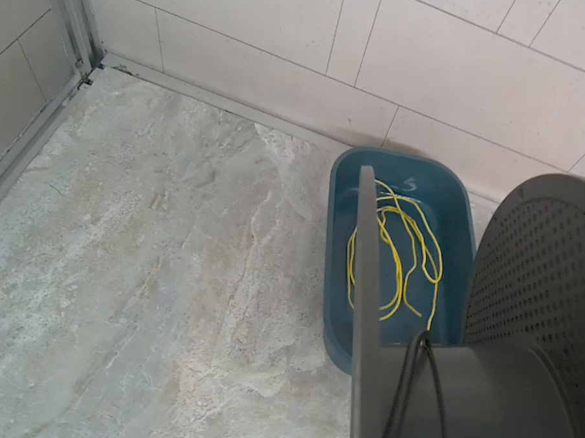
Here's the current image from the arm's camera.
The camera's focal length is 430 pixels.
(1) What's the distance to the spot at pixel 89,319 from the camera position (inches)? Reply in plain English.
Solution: Along the camera's viewing axis, the spot at pixel 89,319 is 17.0in out.
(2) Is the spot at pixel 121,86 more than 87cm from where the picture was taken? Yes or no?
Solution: No
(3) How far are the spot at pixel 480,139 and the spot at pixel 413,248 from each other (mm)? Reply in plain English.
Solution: Taking depth into account, the spot at pixel 480,139 and the spot at pixel 413,248 are 165mm apart.
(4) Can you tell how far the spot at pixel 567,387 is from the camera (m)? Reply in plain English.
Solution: The estimated depth of the spot at pixel 567,387 from the camera is 0.114m.
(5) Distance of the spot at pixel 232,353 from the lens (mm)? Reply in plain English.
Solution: The distance from the camera to the spot at pixel 232,353 is 428mm.
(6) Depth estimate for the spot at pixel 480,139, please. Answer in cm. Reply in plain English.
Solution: From the lens, the spot at pixel 480,139 is about 53.1cm away.
